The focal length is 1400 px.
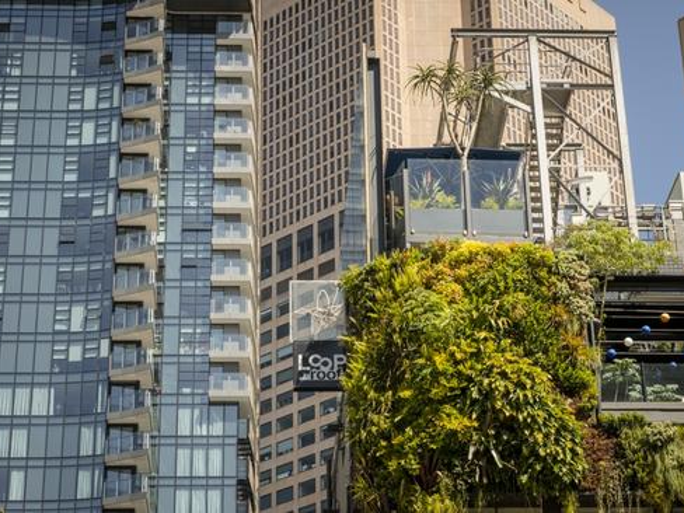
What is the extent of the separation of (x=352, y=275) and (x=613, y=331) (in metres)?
6.59

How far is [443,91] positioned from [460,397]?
48.4ft

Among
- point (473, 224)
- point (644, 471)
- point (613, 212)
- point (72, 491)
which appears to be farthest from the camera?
point (72, 491)

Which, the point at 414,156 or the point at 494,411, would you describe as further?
the point at 414,156

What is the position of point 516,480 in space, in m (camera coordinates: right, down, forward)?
(3.80, 4.87, 30.47)

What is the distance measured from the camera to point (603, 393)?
32.4 metres

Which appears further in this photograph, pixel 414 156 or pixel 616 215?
pixel 616 215

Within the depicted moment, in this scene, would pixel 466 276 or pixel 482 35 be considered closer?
pixel 466 276

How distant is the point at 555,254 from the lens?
111ft

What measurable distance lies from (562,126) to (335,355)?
39.9ft

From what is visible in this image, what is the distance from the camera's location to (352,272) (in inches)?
1385

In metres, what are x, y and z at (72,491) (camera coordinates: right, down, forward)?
(-15.39, 13.39, 80.21)

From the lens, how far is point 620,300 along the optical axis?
34.4 meters

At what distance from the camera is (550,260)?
110 feet

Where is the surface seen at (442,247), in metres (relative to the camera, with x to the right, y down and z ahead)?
(2.44, -0.22, 34.03)

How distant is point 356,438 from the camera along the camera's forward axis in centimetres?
3206

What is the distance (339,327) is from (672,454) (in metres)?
15.3

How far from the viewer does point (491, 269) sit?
33319 mm

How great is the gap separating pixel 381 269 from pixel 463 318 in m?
3.22

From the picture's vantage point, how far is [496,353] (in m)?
31.4

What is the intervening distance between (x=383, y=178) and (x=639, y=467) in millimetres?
13743

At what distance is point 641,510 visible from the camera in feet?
100

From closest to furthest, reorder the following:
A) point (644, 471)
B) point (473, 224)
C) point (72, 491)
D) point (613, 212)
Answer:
point (644, 471) < point (473, 224) < point (613, 212) < point (72, 491)
